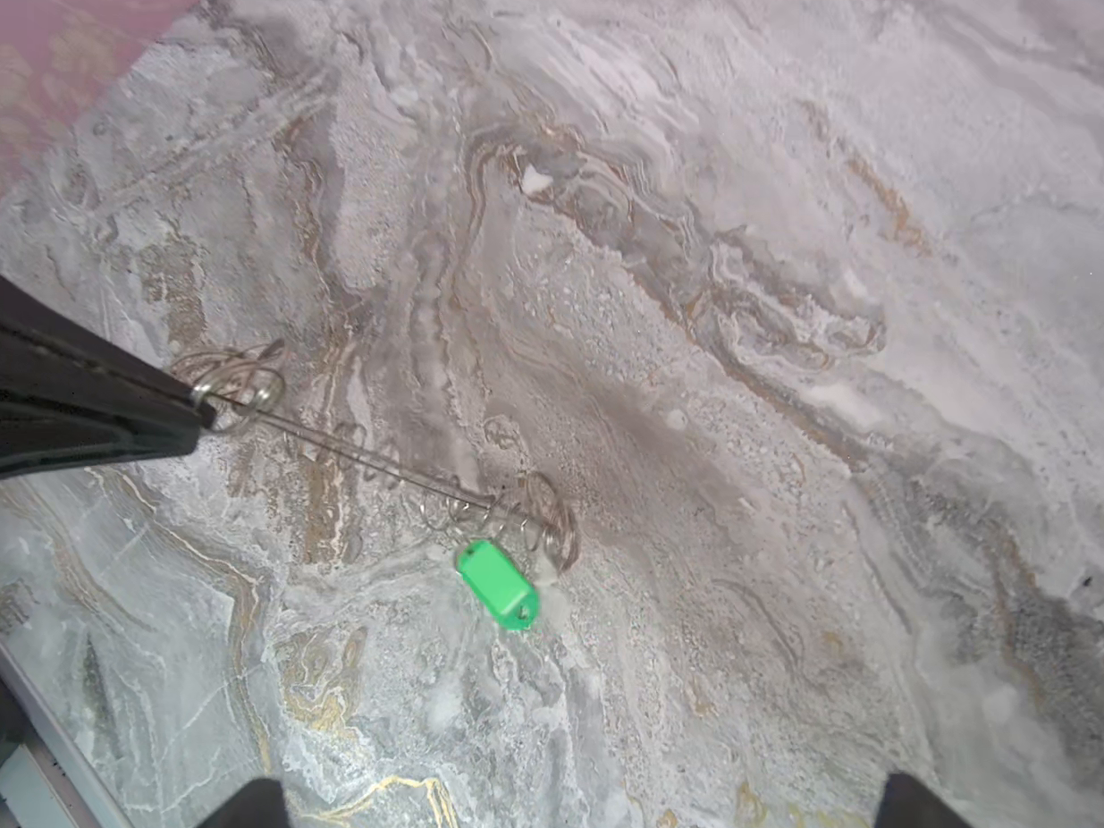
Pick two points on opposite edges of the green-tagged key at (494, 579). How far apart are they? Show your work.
Real size ≈ 4.6 cm
Edges: (466, 546), (532, 624)
Size in pixels = √((532 − 466)² + (624 − 546)²) = 102 px
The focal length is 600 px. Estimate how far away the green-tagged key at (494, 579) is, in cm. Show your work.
Depth = focal length × real size / size in pixels = 600 × 4.6 / 102 = 27.1 cm
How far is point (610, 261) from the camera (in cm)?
34.7
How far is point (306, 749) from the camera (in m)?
0.29
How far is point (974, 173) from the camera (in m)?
0.32
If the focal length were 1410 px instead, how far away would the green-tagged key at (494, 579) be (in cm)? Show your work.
Depth = focal length × real size / size in pixels = 1410 × 4.6 / 102 = 63.6 cm
